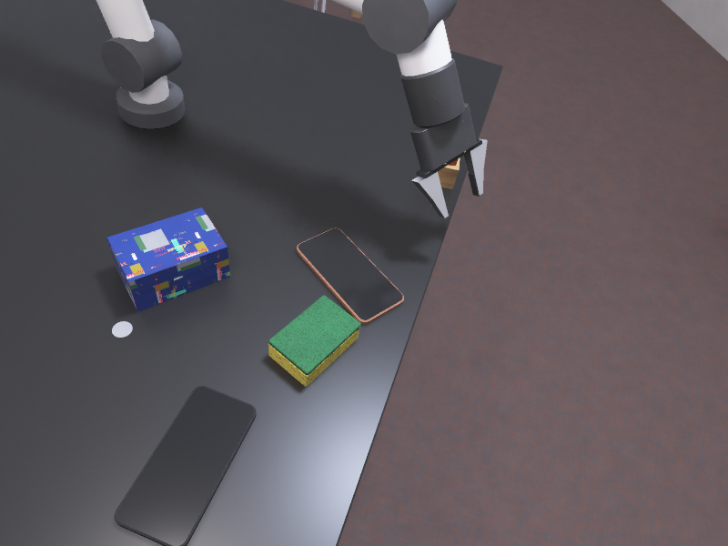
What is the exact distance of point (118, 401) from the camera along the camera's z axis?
1.979ft

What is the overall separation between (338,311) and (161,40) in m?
0.507

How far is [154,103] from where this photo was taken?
887mm

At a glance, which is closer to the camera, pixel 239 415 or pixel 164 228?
pixel 239 415

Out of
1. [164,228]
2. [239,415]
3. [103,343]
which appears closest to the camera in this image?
[239,415]

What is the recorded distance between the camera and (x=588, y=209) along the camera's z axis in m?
2.375

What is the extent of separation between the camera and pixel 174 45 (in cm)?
85.4

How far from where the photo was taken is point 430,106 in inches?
25.58

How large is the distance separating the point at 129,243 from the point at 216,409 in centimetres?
22.8

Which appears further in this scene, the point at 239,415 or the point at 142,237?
the point at 142,237

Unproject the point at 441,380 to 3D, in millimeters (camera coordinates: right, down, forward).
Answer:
(244, 338, 1741)

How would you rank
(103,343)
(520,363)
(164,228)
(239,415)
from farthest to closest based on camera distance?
1. (520,363)
2. (164,228)
3. (103,343)
4. (239,415)

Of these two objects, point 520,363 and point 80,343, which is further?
point 520,363

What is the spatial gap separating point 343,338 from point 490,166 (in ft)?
6.518

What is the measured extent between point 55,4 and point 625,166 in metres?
2.386

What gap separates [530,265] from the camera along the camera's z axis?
2116 mm

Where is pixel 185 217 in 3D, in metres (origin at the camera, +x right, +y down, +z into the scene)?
(-0.227, -0.070, 0.706)

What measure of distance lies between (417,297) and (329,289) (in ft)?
0.389

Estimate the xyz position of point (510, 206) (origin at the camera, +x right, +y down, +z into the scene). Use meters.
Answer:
(0.610, -0.279, 2.321)

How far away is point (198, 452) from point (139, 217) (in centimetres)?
36.1

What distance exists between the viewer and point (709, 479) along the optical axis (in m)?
1.650

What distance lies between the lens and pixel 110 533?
1.709 ft

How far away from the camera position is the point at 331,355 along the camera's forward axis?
0.650 m
